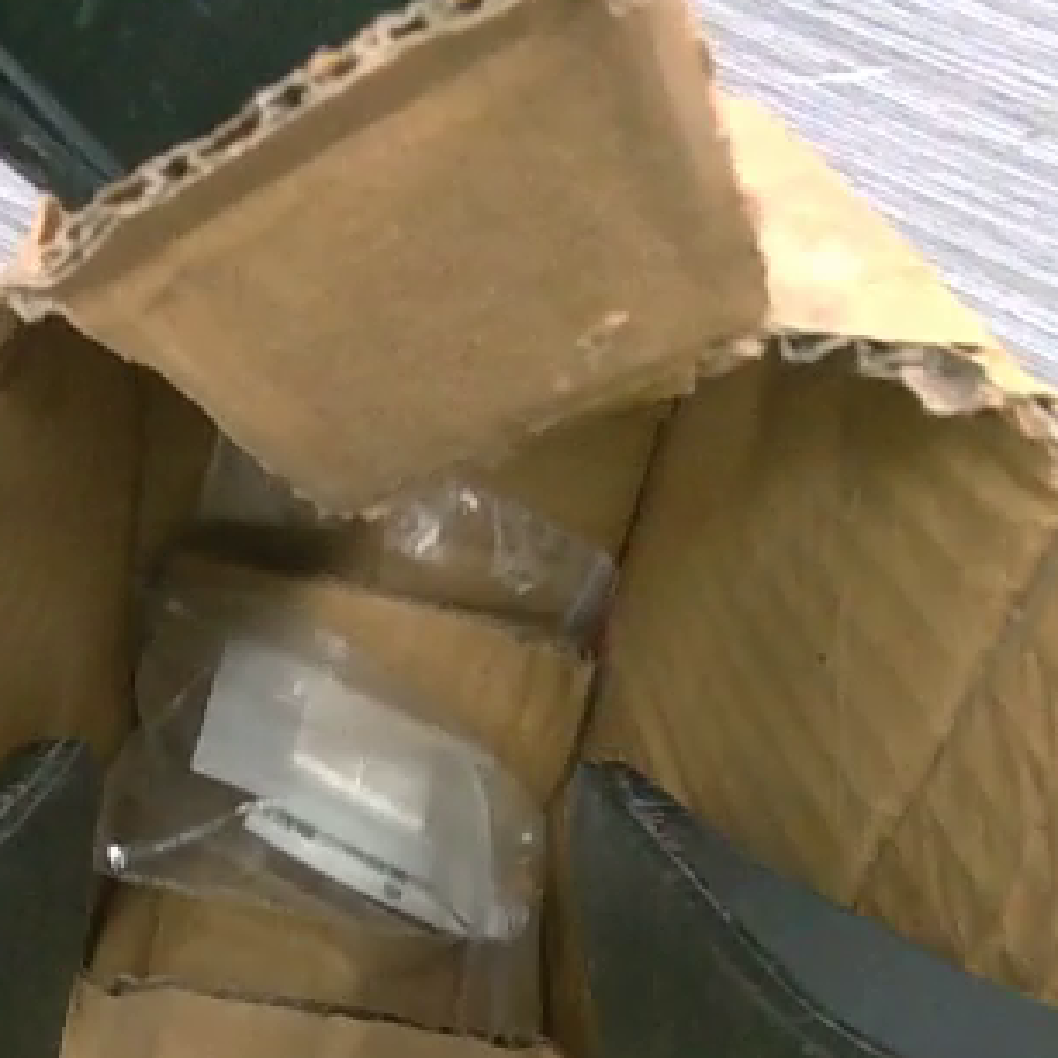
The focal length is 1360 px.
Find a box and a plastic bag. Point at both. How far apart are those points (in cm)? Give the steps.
Box: at (990, 655), depth ≈ 10.8 cm
Plastic bag: at (278, 779), depth ≈ 15.2 cm
Gap in the image plane ≈ 6.1 cm
Depth gap = 15.2 - 10.8 = 4.4 cm
Total distance = √(gap in the image plane² + depth gap²) = √(6.1² + 4.4²) = 7.5 cm
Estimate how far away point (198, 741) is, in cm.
15.5
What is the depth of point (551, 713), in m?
0.161
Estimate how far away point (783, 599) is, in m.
0.132
